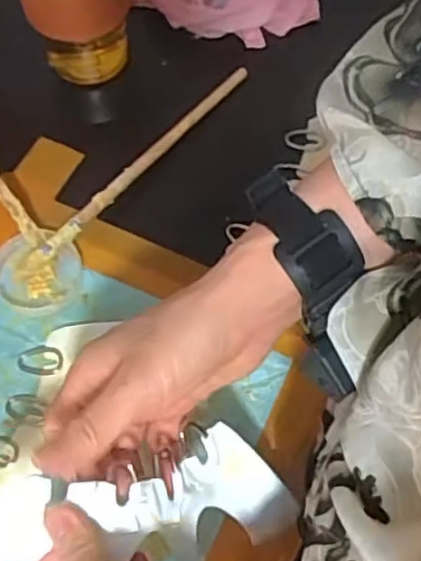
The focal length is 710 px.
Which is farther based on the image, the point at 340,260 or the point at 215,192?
the point at 215,192

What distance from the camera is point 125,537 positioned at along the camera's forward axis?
13.31 inches

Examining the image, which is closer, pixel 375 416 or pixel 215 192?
pixel 375 416

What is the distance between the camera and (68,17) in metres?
0.543

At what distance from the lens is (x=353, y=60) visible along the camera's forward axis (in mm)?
359

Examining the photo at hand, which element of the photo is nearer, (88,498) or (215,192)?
(88,498)

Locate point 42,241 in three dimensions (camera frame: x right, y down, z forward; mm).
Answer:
(-125, -28, 538)

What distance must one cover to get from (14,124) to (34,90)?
1.46 inches

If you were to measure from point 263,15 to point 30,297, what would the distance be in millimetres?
306

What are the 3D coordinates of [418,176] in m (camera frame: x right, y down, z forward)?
(0.093, -0.046, 0.322)

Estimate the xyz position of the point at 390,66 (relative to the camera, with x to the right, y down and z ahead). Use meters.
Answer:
(0.088, -0.104, 0.359)

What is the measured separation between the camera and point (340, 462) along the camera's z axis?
320 millimetres

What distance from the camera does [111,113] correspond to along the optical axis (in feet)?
2.012

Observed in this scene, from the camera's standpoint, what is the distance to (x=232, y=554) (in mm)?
450

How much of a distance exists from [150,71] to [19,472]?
353mm

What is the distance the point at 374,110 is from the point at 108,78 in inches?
13.29

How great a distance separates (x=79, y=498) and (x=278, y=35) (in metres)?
0.452

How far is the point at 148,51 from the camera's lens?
0.635 metres

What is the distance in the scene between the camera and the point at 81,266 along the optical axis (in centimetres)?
53.8

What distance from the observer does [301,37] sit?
0.641 meters

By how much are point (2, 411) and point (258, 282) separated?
24.6 centimetres
